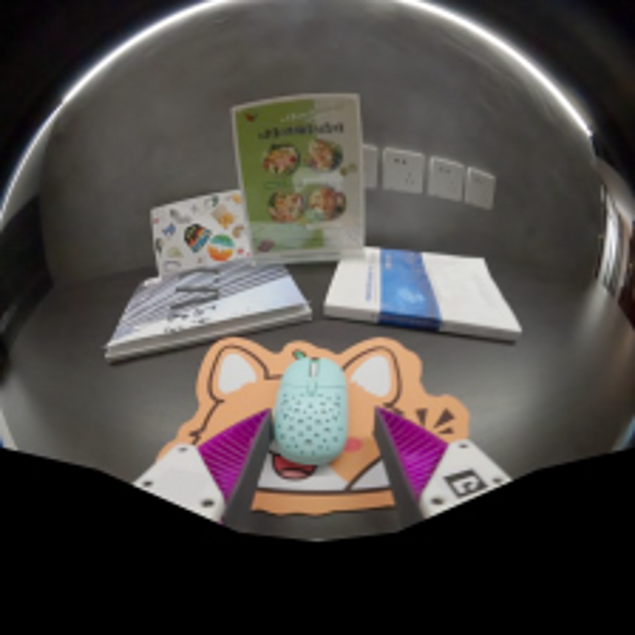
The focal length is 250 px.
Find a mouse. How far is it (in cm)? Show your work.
Position in the image: (313, 401)
Endpoints: (273, 409), (347, 409)
Apparent size = 347 - 273 = 74 px
True size: about 5.4 cm
Distance = focal length * true size / apparent size = 250 * 5.4 / 74 = 18.2 cm
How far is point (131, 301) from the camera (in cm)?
34.8
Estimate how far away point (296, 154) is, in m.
0.34
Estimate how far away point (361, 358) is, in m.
0.26
